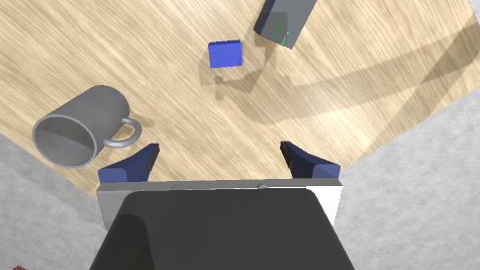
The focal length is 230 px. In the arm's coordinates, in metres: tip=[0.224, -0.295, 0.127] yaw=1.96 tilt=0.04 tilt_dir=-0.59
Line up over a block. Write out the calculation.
Block: pixel (224, 54)
Going straight down, the gripper lands at: (223, 66)
Gap right in the image ≈ 0.003 m
Gap up in the image ≈ 0.017 m
Image right, in the arm's axes = (cos(yaw), sin(yaw)) = (cos(1.96), sin(1.96)) = (-0.379, 0.925)
Image up, in the arm's axes = (-sin(yaw), cos(yaw)) = (-0.925, -0.379)
Move = gap right × image right + gap up × image up = 0.003 × (-0.379, 0.925) + 0.017 × (-0.925, -0.379) = (-0.017, -0.004) m
Goal = tip + move = (0.224, -0.295) + (-0.017, -0.004) = (0.207, -0.299) m
Distance to move = √((-0.017)² + (-0.004)²) = 0.017 m
Lined up before moving (within 0.02 m)? 0.017 < 0.02, so yes
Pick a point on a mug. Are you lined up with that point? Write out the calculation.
Mug: pixel (95, 116)
Going straight down, the gripper lands at: (223, 66)
Gap right in the image ≈ -0.163 m
Gap up in the image ≈ -0.051 m
Image right, in the arm's axes = (cos(yaw), sin(yaw)) = (cos(1.96), sin(1.96)) = (-0.379, 0.925)
Image up, in the arm's axes = (-sin(yaw), cos(yaw)) = (-0.925, -0.379)
Move = gap right × image right + gap up × image up = -0.163 × (-0.379, 0.925) + (-0.051) × (-0.925, -0.379) = (0.109, -0.131) m
Goal = tip + move = (0.224, -0.295) + (0.109, -0.131) = (0.333, -0.426) m
Distance to move = √(0.109² + (-0.131)²) = 0.170 m
Lined up (within 0.02 m)? 0.170 ≥ 0.02, so no
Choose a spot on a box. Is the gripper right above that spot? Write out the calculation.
Box: pixel (289, 4)
Going straight down, the gripper lands at: (223, 66)
Gap right in the image ≈ 0.074 m
Gap up in the image ≈ 0.079 m
Image right, in the arm's axes = (cos(yaw), sin(yaw)) = (cos(1.96), sin(1.96)) = (-0.379, 0.925)
Image up, in the arm's axes = (-sin(yaw), cos(yaw)) = (-0.925, -0.379)
Move = gap right × image right + gap up × image up = 0.074 × (-0.379, 0.925) + 0.079 × (-0.925, -0.379) = (-0.101, 0.039) m
Goal = tip + move = (0.224, -0.295) + (-0.101, 0.039) = (0.123, -0.256) m
Distance to move = √((-0.101)² + 0.039²) = 0.108 m
Lined up (within 0.02 m)? 0.108 ≥ 0.02, so no
